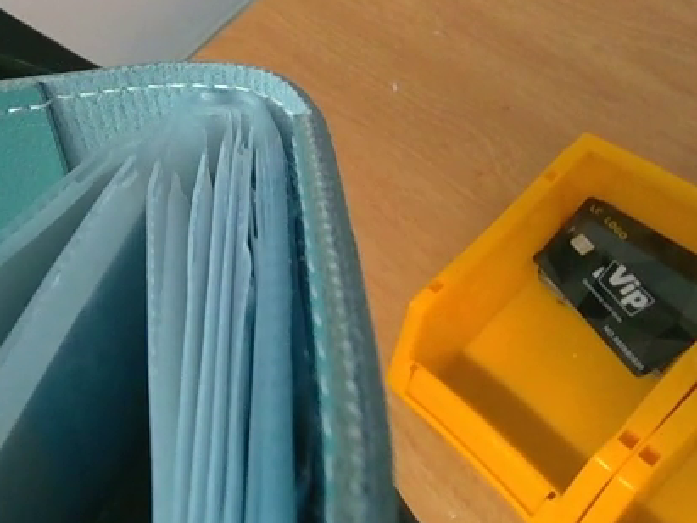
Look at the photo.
**Question:** If the dark grey credit card seen at 646,291 is the target, is a rightward correction in the camera view the wrong move?
**Answer:** no

**Question:** Would turning the camera right swing it toward or away from the dark grey credit card seen at 646,291?
**Answer:** toward

